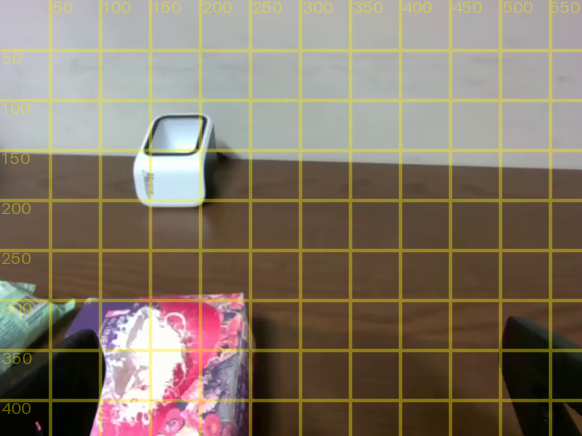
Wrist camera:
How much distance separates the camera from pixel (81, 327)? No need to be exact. 256 mm
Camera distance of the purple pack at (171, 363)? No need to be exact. 226 mm
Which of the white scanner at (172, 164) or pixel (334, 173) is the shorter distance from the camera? The white scanner at (172, 164)
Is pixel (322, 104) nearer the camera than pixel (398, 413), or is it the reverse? Pixel (398, 413)
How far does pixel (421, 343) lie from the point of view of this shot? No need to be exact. 305 mm
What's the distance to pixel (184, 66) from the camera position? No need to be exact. 566 mm
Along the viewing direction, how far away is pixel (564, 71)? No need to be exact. 504 mm
